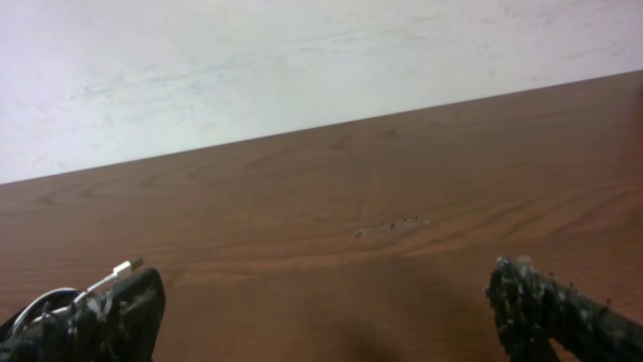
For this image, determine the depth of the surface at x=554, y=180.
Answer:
roughly 36.6 centimetres
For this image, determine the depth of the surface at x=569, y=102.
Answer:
roughly 51.4 centimetres
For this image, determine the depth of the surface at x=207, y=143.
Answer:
roughly 62.3 centimetres
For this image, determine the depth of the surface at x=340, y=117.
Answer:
roughly 59.9 centimetres
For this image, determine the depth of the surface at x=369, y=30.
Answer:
roughly 52.4 centimetres
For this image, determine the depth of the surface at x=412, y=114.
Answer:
roughly 58.3 centimetres
